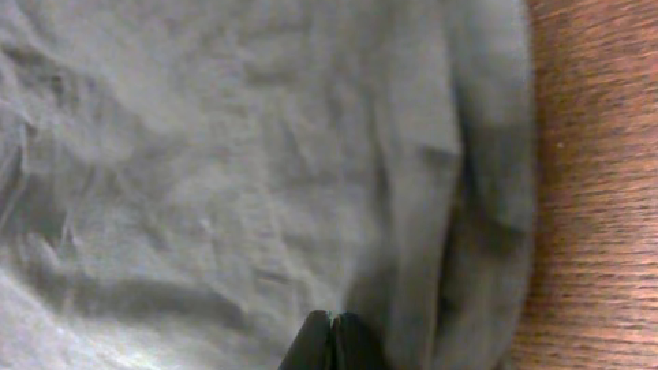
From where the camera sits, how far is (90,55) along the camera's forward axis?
5.52 inches

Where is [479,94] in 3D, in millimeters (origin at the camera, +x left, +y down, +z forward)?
(-30, -18, 86)

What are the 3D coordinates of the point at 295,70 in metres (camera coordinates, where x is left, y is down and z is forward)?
(0.008, -0.028, 0.107)

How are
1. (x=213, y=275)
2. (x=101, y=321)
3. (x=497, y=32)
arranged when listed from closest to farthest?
(x=497, y=32)
(x=213, y=275)
(x=101, y=321)

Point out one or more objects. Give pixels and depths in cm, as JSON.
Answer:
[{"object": "grey cloth", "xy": [201, 133], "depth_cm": 12.4}]

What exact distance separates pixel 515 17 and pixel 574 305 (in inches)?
2.27

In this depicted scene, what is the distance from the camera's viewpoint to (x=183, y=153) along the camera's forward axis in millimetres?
129

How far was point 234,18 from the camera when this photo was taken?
11.2 centimetres

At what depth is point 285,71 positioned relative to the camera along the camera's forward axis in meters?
0.108

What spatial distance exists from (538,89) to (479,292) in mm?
43

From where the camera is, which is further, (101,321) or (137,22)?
(101,321)

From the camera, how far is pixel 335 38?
3.93 inches

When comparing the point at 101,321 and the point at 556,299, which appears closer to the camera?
the point at 556,299

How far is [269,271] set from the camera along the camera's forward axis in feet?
0.385

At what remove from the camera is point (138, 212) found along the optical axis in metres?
0.141

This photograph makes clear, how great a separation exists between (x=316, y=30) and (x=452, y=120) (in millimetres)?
38

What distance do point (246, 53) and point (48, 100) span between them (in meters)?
0.088

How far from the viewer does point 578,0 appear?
0.076 meters
